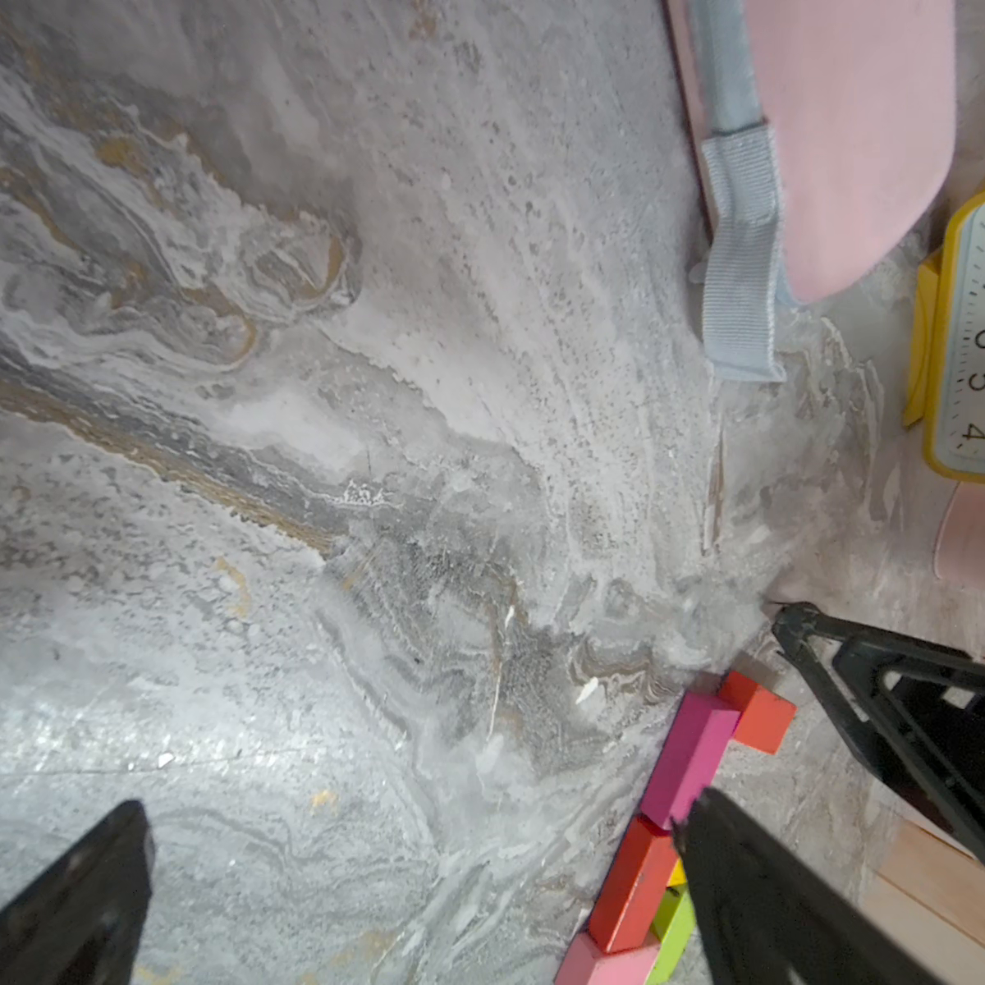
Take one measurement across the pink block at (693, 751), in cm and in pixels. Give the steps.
Real size ~ 6.4 cm
Edges: (661, 828), (716, 697)
Size in the image = sqrt((716 - 661)**2 + (828 - 697)**2) = 142 px
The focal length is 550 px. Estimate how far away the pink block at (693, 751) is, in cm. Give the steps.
Distance from the camera = focal length * real size / size in the image = 550 * 6.4 / 142 = 24.8 cm
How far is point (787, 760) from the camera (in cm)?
36.0
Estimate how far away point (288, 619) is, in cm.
14.6
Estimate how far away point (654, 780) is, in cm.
26.8
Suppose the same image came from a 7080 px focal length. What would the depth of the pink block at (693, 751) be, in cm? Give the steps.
Distance from the camera = focal length * real size / size in the image = 7080 * 6.4 / 142 = 319.1 cm
